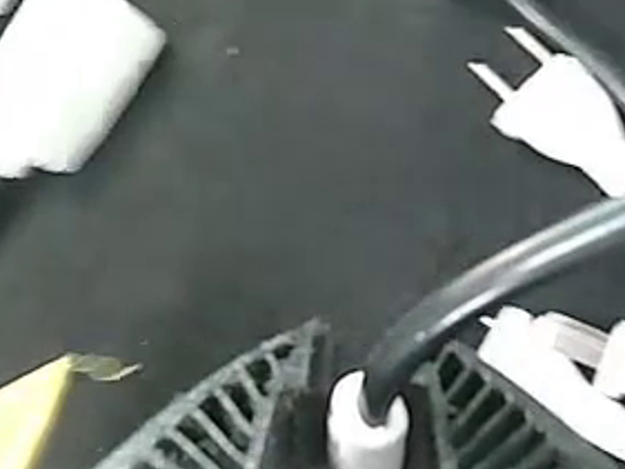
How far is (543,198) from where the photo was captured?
230 millimetres

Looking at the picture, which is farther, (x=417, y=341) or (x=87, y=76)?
(x=87, y=76)

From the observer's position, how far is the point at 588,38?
9.28 inches

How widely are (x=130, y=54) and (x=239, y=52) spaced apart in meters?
0.028

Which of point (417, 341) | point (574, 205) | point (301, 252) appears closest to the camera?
point (417, 341)

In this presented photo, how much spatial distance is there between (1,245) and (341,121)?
104 millimetres

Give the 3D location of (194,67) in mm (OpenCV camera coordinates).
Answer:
(-32, -46, 281)

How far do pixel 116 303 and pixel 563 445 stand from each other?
0.604ft

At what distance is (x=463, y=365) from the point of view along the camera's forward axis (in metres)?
0.122

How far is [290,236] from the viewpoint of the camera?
10.05 inches

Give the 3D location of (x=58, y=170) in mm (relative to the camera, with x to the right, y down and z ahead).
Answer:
(-67, -17, 279)

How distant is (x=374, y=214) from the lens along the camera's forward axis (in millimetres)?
247

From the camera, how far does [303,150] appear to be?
0.260 metres

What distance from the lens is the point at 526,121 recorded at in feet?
0.752

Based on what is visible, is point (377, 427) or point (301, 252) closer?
point (377, 427)

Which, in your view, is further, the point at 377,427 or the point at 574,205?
the point at 574,205

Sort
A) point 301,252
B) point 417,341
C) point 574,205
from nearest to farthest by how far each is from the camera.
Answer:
point 417,341 → point 574,205 → point 301,252

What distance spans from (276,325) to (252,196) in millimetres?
35

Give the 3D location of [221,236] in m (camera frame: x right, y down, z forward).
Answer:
(-0.023, 0.001, 0.264)

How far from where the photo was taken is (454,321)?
0.342 ft

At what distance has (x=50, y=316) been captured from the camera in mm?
278

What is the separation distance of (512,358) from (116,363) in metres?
0.103

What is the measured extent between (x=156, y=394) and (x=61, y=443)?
0.085ft
